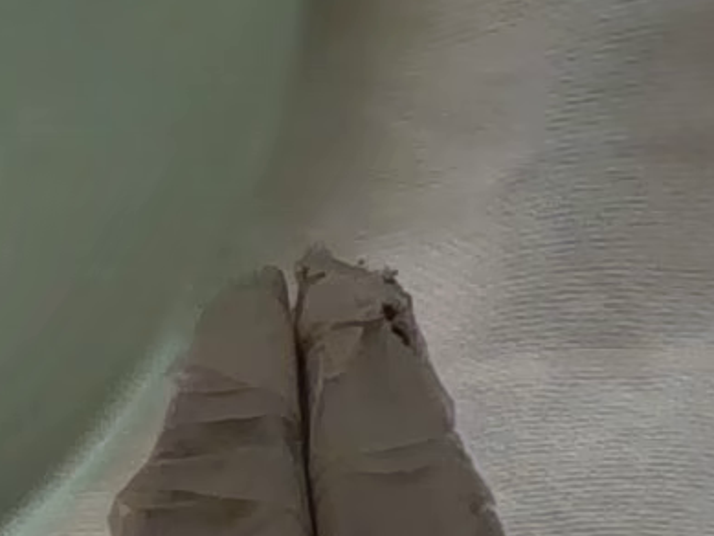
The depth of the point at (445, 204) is 5 in.
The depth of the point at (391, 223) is 5 in.
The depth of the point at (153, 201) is 6 in.
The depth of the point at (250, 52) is 5 in.
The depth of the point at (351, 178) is 5 in.
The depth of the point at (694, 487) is 5 in.
